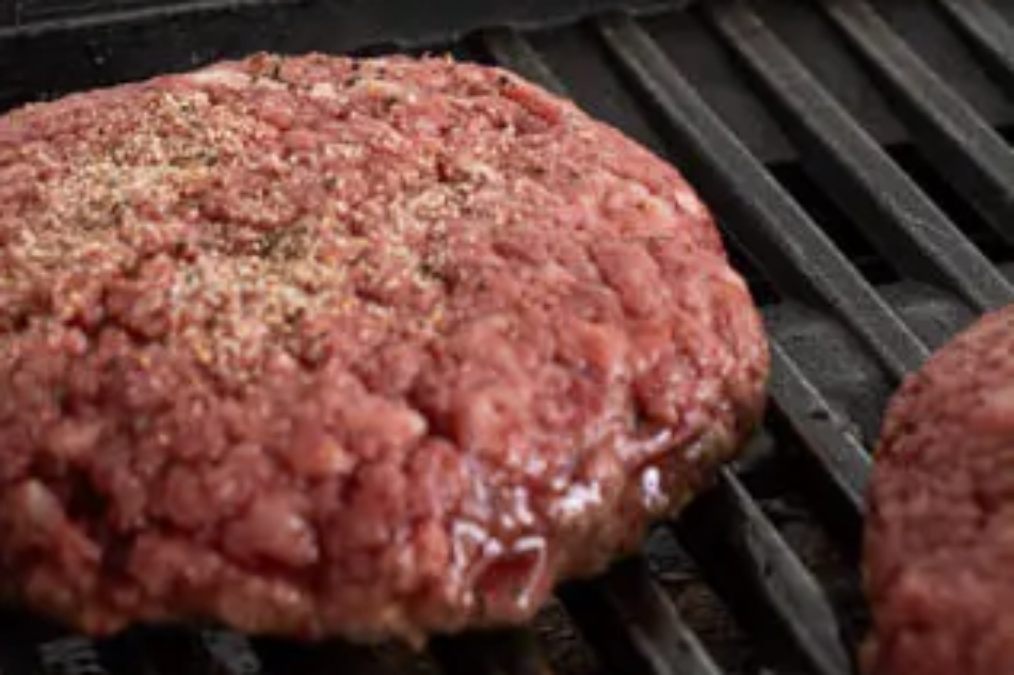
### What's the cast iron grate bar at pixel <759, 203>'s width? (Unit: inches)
0.3 inches

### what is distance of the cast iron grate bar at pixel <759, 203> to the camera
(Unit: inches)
23.7 inches

